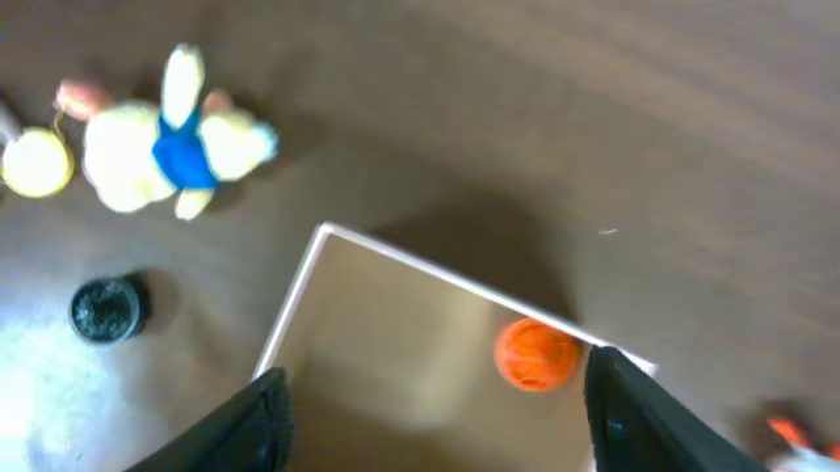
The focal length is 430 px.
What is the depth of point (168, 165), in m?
0.293
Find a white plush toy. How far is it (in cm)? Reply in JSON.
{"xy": [179, 148], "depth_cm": 28.5}
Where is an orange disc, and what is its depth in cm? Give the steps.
Location: (534, 348)
Endpoints: (496, 341), (571, 373)
Size in pixels = sqrt((571 - 496)^2 + (373 - 341)^2) = 82 px
Actual size: about 5.5 cm
Depth = focal length * actual size / size in pixels = 430 * 5.5 / 82 = 28.8 cm
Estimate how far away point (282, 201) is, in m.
0.335
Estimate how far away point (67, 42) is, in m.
0.352
